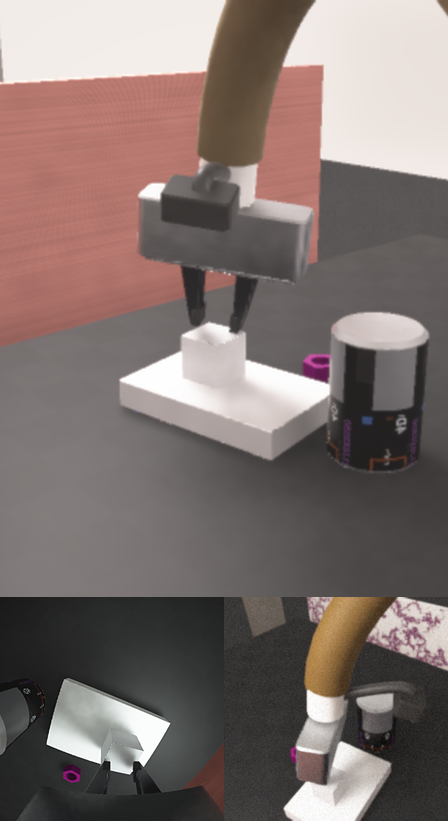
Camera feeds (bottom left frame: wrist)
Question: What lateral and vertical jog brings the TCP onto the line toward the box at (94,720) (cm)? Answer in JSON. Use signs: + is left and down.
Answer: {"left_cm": 3.6, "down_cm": -5.0}

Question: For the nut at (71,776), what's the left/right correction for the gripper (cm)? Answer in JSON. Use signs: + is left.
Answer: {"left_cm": 9.7}

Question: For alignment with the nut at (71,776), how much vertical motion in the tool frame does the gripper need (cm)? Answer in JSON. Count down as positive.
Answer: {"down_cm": 7.4}

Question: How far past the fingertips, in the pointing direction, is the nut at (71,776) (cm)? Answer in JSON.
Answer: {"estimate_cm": 6.6}

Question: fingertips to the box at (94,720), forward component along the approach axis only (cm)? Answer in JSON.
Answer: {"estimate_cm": 3.8}

